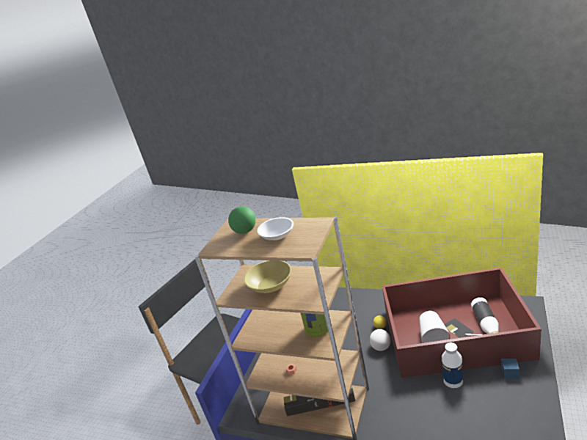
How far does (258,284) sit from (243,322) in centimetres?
40.0

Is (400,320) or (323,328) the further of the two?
(400,320)

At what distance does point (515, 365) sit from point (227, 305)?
0.83m

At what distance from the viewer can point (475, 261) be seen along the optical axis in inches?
76.55

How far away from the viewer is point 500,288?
1599mm

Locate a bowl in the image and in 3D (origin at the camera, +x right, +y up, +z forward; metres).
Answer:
[275,228], at (-0.043, -0.020, 1.122)

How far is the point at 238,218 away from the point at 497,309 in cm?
98.2

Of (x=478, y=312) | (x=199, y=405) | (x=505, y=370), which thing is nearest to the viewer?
(x=505, y=370)

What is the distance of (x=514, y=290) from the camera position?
146.1 centimetres

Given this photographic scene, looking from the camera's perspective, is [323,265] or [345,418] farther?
[323,265]

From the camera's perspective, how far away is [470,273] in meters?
1.57

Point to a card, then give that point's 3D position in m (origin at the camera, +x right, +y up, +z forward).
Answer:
(458, 328), at (0.536, -0.355, 1.529)

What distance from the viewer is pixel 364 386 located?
4.596ft

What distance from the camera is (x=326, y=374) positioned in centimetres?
128.1

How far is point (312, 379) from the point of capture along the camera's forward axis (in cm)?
127.5

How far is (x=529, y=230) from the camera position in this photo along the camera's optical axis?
1.80 metres

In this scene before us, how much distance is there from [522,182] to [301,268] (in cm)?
98.4

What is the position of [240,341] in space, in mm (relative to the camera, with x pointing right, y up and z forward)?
(-141, -323, 1249)

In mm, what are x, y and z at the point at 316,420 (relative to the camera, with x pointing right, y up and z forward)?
(66, -570, 1334)

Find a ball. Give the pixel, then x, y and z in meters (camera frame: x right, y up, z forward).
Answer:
[380, 339], at (0.275, -0.379, 1.485)
